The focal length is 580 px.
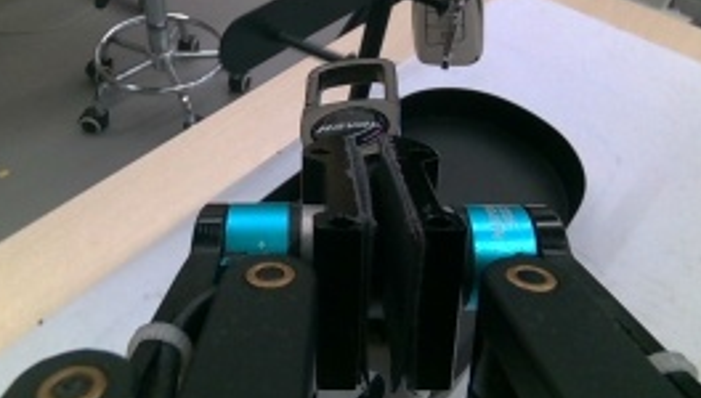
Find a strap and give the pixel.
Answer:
[354,123]

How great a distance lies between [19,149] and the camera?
1.254 m

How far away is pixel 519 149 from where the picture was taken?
1.535 ft

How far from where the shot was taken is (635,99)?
54.2 cm

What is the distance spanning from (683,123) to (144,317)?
47.5 centimetres

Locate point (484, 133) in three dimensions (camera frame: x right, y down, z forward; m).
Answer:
(0.108, -0.054, 0.478)

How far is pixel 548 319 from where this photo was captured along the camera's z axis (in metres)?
0.066

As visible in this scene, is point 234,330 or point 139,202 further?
point 139,202

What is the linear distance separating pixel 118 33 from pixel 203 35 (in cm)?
22.9

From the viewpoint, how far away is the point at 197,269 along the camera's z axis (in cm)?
8.1

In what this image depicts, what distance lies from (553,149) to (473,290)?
395 millimetres

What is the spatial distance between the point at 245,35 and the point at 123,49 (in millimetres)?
1416

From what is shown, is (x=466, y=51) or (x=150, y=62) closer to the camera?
(x=466, y=51)

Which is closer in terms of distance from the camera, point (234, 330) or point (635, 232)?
point (234, 330)

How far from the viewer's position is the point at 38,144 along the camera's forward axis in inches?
50.11

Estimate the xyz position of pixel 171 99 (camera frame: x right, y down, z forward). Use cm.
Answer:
(-45.5, -25.2, 142.0)

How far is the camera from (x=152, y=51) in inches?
52.06

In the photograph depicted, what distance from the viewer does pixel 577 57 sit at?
0.580m
